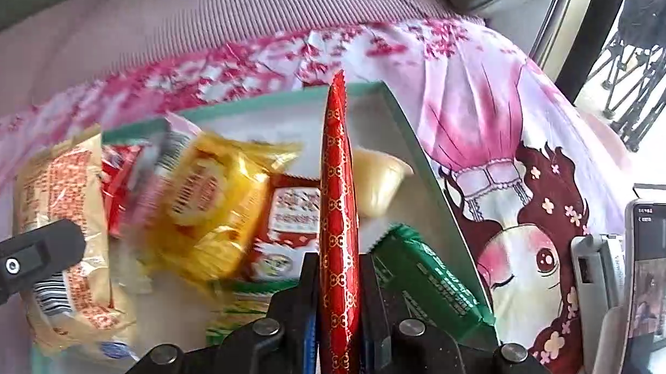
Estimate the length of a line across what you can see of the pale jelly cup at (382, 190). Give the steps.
Actual size ≈ 4.1 cm
Edges: (382, 152), (382, 216)
Size in the image = 216 - 152 = 64 px
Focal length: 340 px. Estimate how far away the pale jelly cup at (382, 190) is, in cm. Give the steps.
Depth = focal length · actual size / size in the image = 340 · 4.1 / 64 = 21.8 cm
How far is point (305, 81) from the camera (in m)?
0.329
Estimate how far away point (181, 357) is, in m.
0.069
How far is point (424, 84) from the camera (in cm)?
32.0
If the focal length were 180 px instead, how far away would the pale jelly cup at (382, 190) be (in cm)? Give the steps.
Depth = focal length · actual size / size in the image = 180 · 4.1 / 64 = 11.5 cm
